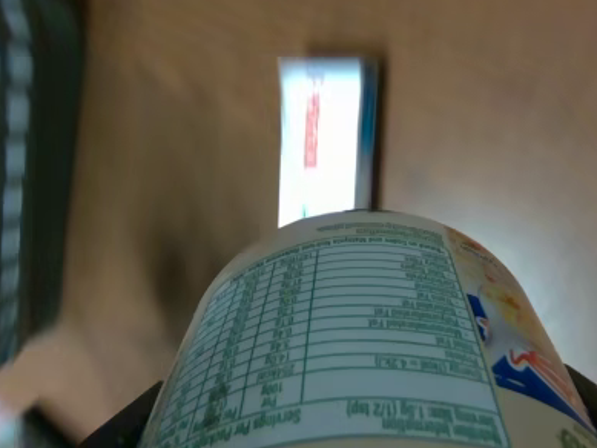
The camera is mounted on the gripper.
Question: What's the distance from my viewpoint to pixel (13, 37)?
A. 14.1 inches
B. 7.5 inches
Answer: A. 14.1 inches

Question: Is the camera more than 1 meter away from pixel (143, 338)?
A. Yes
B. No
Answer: B. No

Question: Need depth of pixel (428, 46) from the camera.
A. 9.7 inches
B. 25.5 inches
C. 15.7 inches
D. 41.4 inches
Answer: A. 9.7 inches

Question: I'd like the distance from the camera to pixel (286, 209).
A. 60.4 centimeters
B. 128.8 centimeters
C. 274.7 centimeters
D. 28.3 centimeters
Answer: D. 28.3 centimeters

